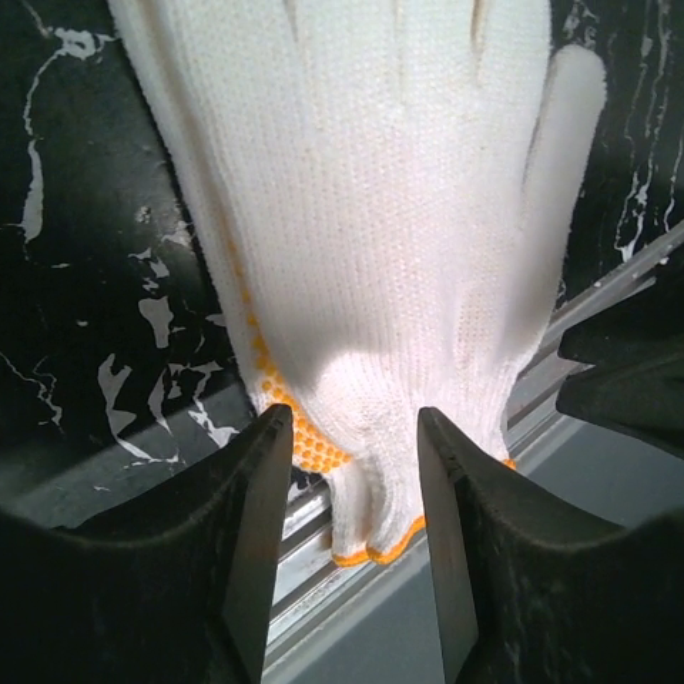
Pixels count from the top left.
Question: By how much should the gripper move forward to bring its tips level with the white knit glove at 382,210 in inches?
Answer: 1.5

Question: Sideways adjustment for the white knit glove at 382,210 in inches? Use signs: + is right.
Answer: 0.3

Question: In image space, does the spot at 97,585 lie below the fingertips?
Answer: yes

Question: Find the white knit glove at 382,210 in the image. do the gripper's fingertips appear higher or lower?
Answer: lower

